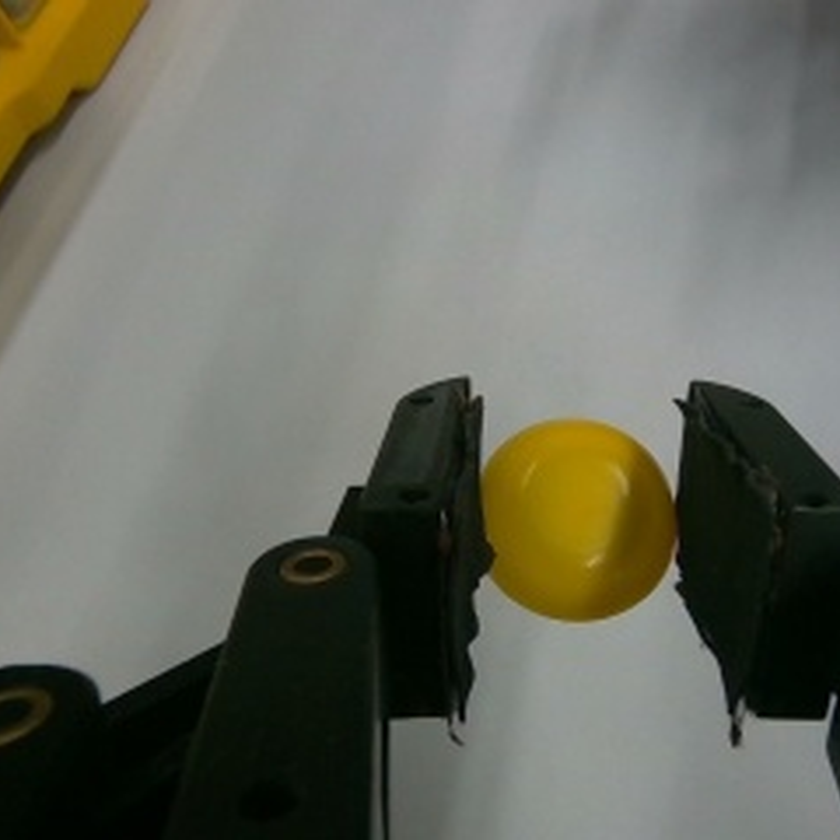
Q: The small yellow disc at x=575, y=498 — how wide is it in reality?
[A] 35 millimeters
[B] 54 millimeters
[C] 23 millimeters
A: [C]
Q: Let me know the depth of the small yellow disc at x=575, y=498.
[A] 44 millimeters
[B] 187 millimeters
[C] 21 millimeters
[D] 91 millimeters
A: [D]
